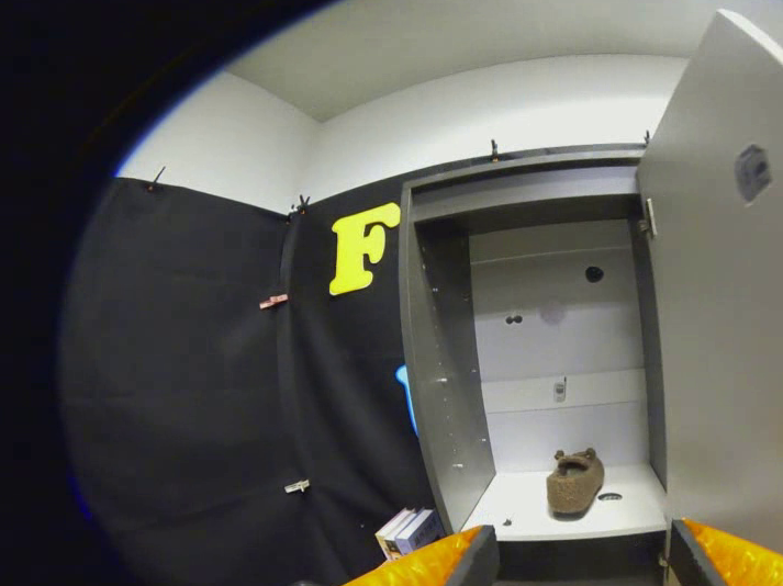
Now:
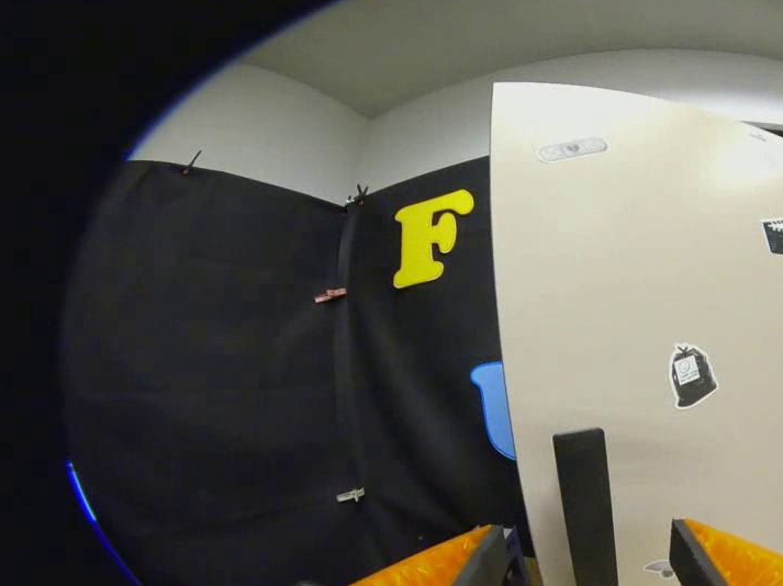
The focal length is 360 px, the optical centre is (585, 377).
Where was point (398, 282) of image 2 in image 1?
[333, 289]
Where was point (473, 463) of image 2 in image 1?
[401, 454]
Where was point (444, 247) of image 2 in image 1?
[373, 257]
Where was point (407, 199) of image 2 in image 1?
[344, 209]
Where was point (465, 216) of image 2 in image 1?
[392, 229]
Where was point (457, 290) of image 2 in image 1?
[383, 296]
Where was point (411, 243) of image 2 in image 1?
[345, 253]
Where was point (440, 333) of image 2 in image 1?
[370, 336]
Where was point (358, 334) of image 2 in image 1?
[299, 337]
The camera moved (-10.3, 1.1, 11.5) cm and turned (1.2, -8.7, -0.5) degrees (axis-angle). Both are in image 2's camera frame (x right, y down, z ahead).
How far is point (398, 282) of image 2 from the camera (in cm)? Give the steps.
In image 1: (333, 289)
Lens distortion: too large to triangulate
Estimated depth: about 82.9 cm
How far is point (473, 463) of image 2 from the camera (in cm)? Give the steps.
In image 1: (401, 454)
Lens distortion: too large to triangulate
Estimated depth: about 83.9 cm
